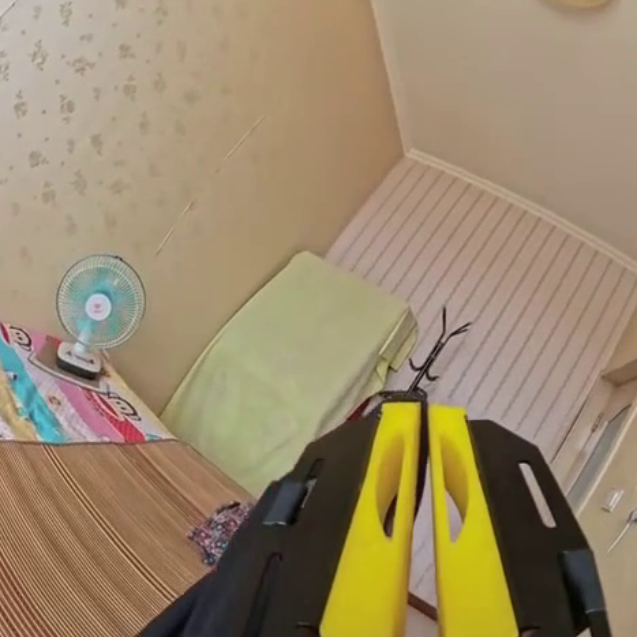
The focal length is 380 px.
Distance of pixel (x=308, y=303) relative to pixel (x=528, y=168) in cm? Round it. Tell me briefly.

182 centimeters

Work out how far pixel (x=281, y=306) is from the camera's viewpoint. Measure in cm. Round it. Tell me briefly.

Looks like 254 centimeters.

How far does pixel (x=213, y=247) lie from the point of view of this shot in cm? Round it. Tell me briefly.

I'd estimate 223 centimeters.

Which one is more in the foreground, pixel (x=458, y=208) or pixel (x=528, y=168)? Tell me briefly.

Pixel (x=528, y=168) is nearer the lens.

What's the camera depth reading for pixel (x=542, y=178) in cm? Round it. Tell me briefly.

Roughly 241 centimeters.

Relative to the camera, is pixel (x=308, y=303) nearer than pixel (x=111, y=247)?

no

